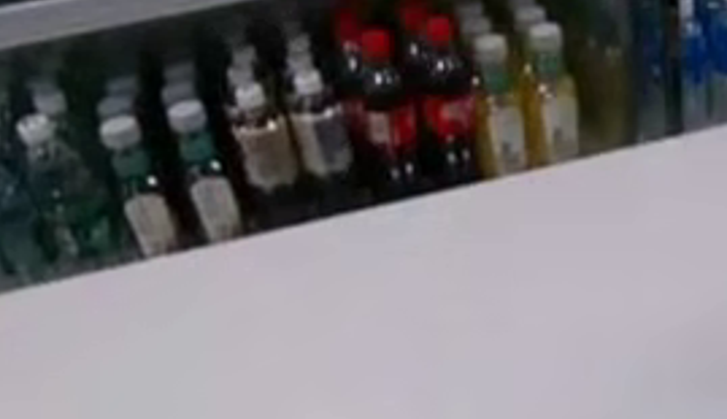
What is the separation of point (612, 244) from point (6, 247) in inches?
36.63

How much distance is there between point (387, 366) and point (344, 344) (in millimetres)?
20

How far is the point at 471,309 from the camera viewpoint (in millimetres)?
300

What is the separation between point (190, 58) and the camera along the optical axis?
1233 mm

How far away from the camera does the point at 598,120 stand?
1114 mm

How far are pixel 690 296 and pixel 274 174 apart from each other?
0.861m

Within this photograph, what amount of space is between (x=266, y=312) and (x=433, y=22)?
2.604 feet

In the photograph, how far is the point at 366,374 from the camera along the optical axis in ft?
0.933

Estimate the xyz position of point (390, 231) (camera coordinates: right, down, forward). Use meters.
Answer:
(0.012, 0.009, 0.351)

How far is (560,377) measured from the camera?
0.262 metres

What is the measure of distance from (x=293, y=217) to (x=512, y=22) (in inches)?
14.73

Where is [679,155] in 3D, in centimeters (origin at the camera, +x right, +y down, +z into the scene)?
(13.0, -2.3, 35.4)

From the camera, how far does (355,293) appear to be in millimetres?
322

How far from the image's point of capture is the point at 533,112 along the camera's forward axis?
1.133 metres

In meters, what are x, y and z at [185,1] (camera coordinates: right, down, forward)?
(-0.177, -0.215, 1.004)

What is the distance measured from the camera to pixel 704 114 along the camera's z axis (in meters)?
1.158

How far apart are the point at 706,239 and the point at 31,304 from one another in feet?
0.819

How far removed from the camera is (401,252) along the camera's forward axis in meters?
0.337
